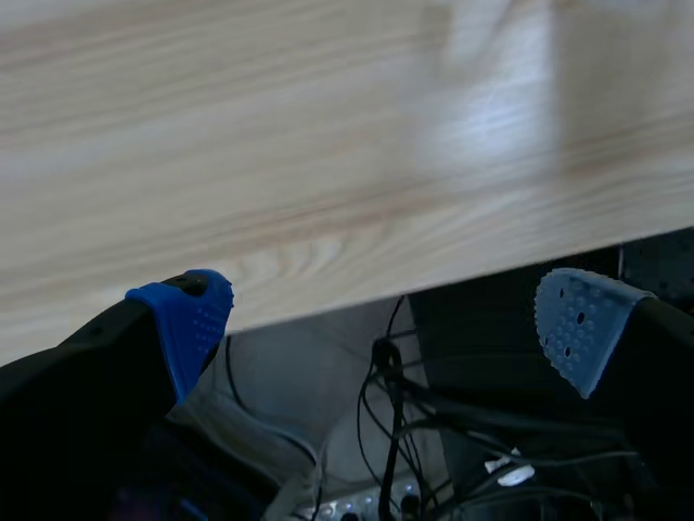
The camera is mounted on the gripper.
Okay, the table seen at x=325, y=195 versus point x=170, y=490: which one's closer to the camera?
Should be the table seen at x=325, y=195.
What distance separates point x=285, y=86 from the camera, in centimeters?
Looks like 22.8 cm.
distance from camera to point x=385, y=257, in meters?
Its depth is about 0.211 m.
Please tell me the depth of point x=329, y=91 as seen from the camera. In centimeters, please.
I'd estimate 22.5 cm.
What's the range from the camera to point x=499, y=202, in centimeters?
Estimated at 20.9 cm.
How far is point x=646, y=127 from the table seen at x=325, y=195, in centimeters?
16.2 cm or so.
